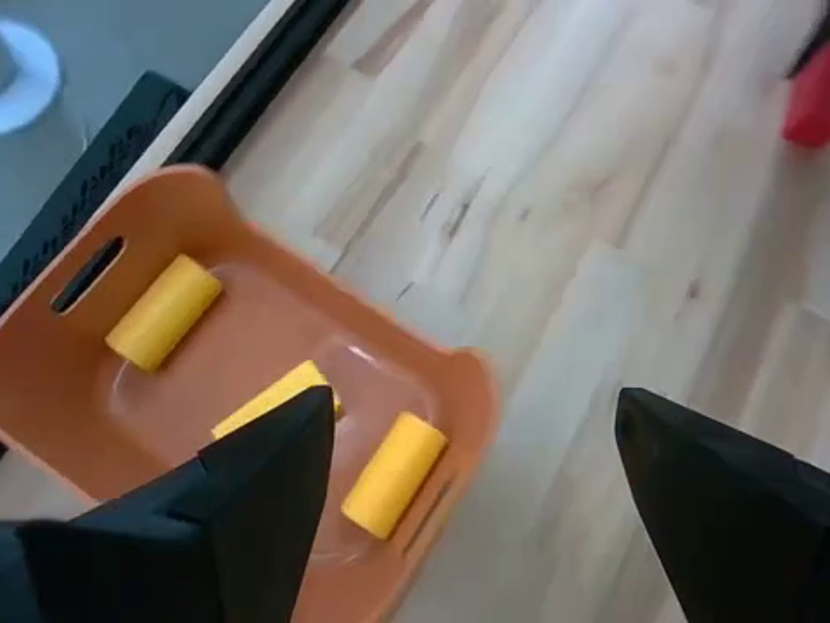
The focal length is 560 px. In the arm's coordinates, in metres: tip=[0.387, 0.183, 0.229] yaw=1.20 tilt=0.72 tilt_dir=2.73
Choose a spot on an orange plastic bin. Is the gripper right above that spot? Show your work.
Orange plastic bin: at (61, 374)
Going straight down, the gripper lands at: (438, 483)
Offset right in the picture ≈ -0.185 m
Offset up in the picture ≈ 0.050 m
Picture right, in the arm's axes = (cos(yaw), sin(yaw)) = (cos(1.20), sin(1.20)) = (0.362, 0.932)
Picture up, in the arm's axes = (-sin(yaw), cos(yaw)) = (-0.932, 0.362)
Move = offset right · picture right + offset up · picture up = -0.185 · (0.362, 0.932) + 0.050 · (-0.932, 0.362) = (-0.114, -0.154) m
Target = tip + move = (0.387, 0.183) + (-0.114, -0.154) = (0.273, 0.029) m
Length of the move = √((-0.114)² + (-0.154)²) = 0.192 m
Lined up (within 0.02 m)? 0.192 ≥ 0.02, so no
